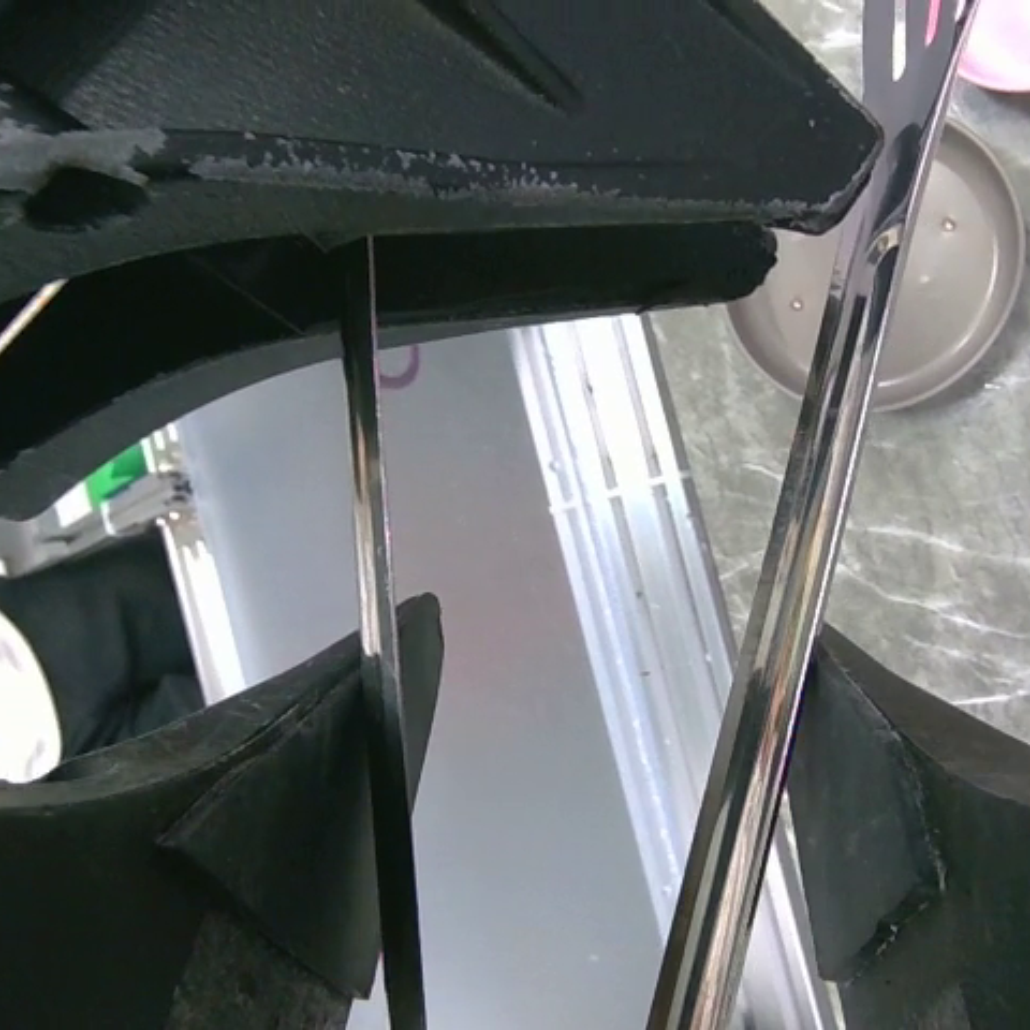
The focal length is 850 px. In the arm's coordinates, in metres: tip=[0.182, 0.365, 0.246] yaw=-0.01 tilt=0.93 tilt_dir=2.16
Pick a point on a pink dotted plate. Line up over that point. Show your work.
Pink dotted plate: pixel (1028, 43)
Spot straight below the gripper: (983, 482)
Error right in the picture ≈ 0.009 m
Error up in the picture ≈ 0.158 m
Picture right, in the arm's axes = (cos(yaw), sin(yaw)) = (cos(-0.01), sin(-0.01)) = (1.000, -0.010)
Picture up, in the arm's axes = (-sin(yaw), cos(yaw)) = (0.010, 1.000)
Move = error right × picture right + error up × picture up = 0.009 × (1.000, -0.010) + 0.158 × (0.010, 1.000) = (0.011, 0.158) m
Target = tip + move = (0.182, 0.365) + (0.011, 0.158) = (0.193, 0.523) m
Distance to move = √(0.011² + 0.158²) = 0.158 m
Lined up to begin with (within 0.02 m)? 0.158 ≥ 0.02, so no
